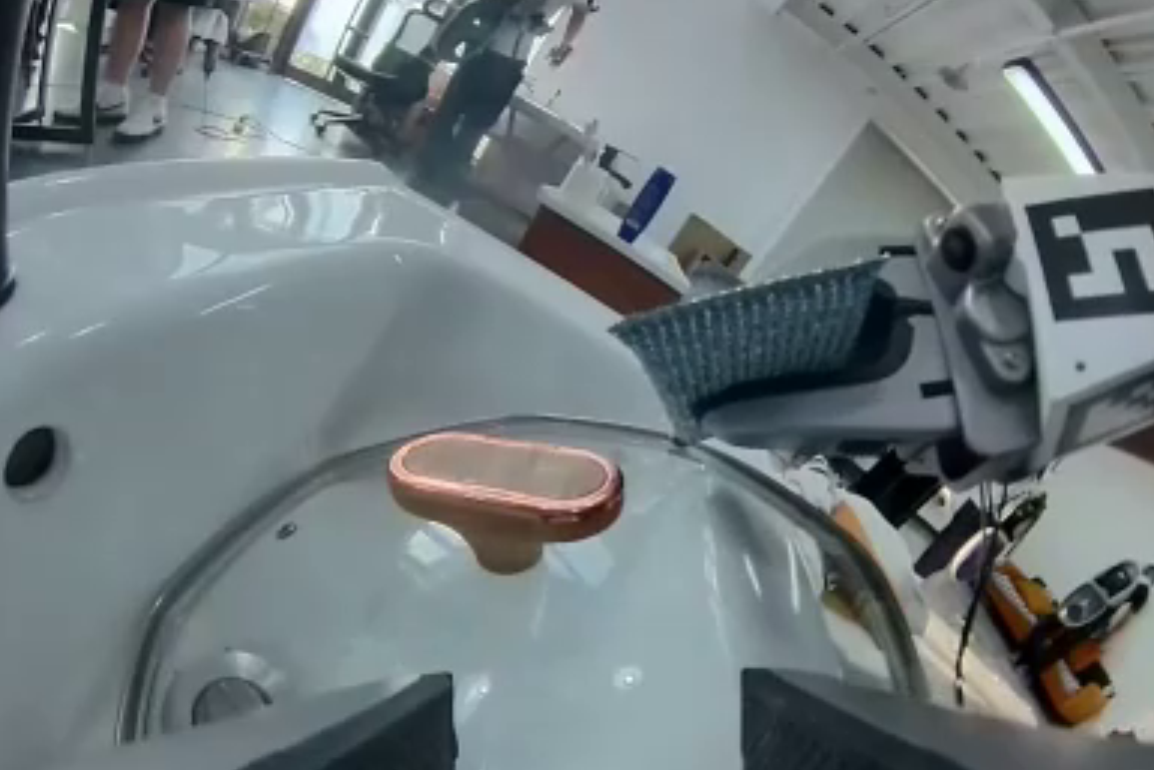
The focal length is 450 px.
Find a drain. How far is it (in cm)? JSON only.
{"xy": [223, 693], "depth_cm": 14.5}
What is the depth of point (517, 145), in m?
2.783
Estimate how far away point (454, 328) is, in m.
0.300
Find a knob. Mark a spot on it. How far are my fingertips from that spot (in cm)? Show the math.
Where the fingertips would meet: pixel (627, 652), depth ≈ 11.0 cm
Knob: pixel (505, 486), depth ≈ 12.3 cm
Ahead = object depth - fingertip depth = 12.3 - 11.0 = 1.3 cm
Right of the fingertips ≈ -3.3 cm
Down from the fingertips ≈ -4.2 cm
Straight-line distance = √(ahead² + right² + down²) = √(1.3² + (-3.3)² + (-4.2)²) = 5.5 cm
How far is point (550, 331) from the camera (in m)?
0.312
